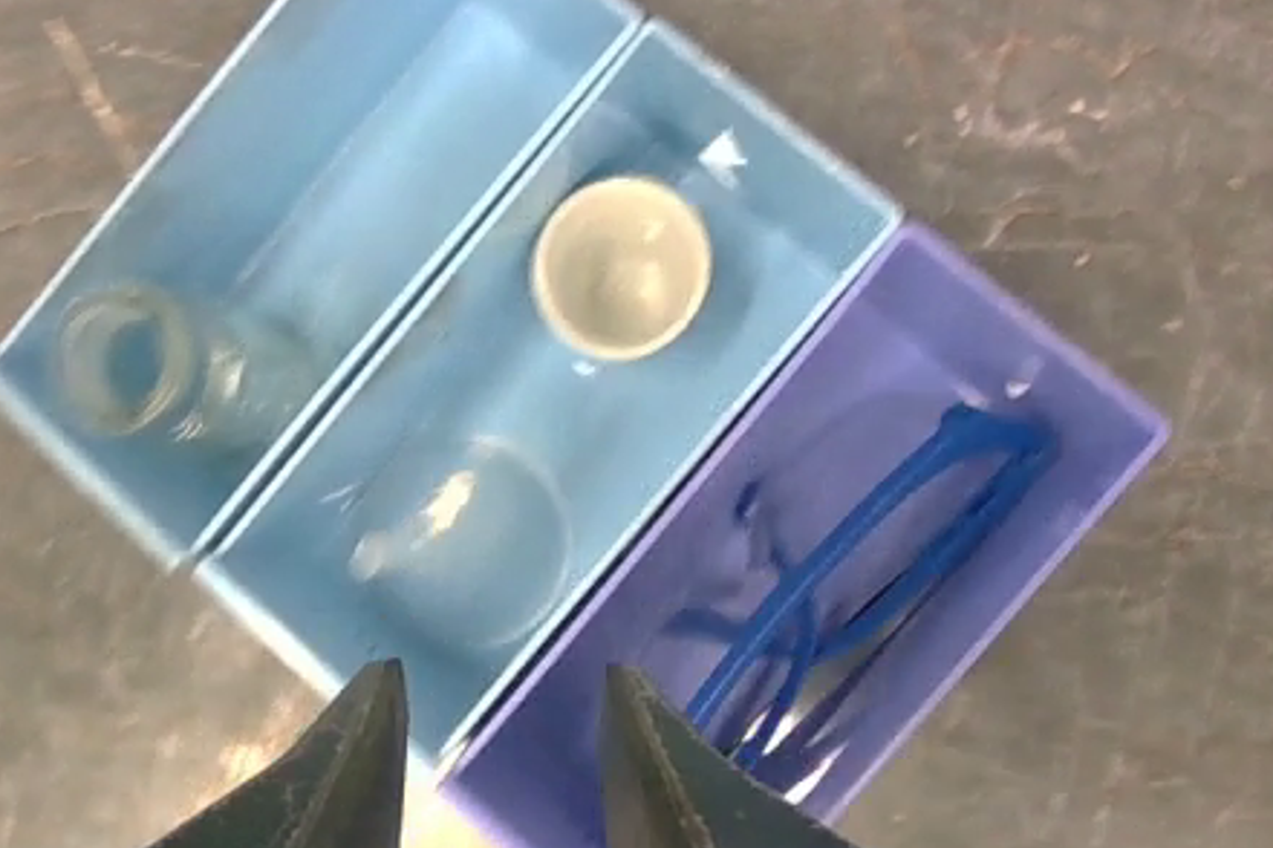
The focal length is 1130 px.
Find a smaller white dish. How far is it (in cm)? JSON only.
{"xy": [624, 252], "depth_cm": 29.6}
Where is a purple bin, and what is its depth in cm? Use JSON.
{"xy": [925, 338], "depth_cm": 30.3}
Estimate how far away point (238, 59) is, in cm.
26.9
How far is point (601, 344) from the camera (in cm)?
29.0
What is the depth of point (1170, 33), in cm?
30.9
